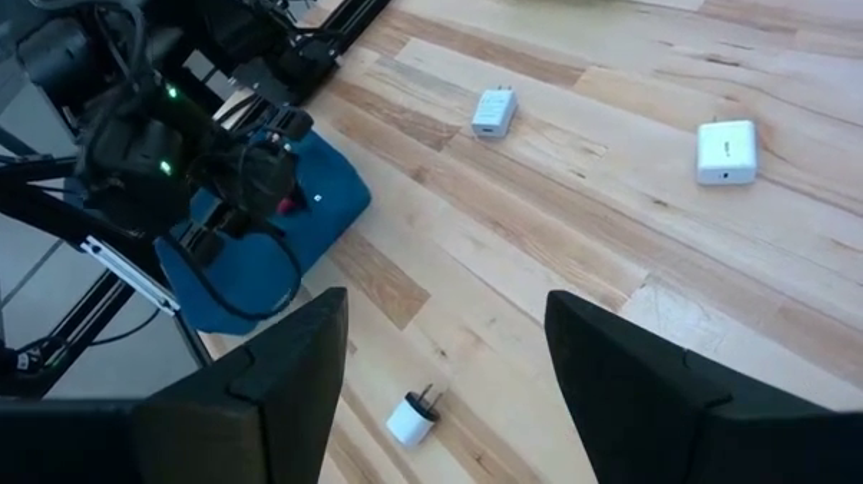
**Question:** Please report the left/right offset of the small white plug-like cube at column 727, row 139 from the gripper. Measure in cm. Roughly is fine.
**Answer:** Around 25cm to the right.

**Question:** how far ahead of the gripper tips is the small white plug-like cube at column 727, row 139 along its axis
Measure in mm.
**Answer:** About 280mm.

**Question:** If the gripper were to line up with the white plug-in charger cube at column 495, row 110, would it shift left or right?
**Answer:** Right, no doubt.

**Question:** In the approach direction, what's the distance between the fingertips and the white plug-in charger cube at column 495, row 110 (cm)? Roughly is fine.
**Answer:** 42cm ahead.

